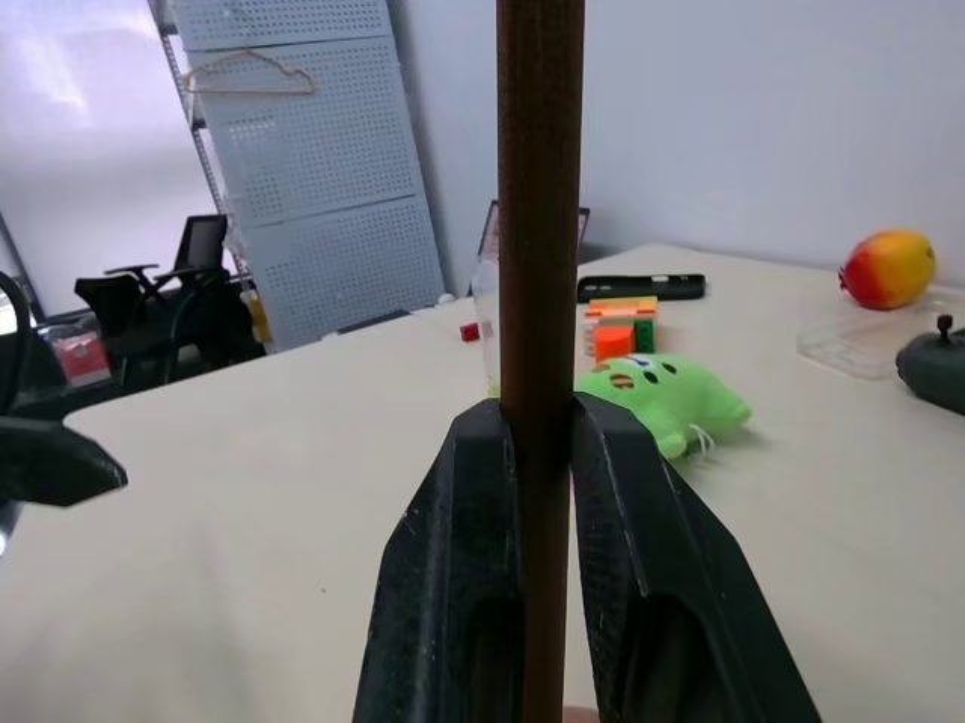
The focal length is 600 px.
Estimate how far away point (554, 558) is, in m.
0.10
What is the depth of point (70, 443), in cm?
18.2
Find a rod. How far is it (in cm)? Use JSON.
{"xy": [542, 226], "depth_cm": 8.5}
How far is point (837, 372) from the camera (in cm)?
41.5
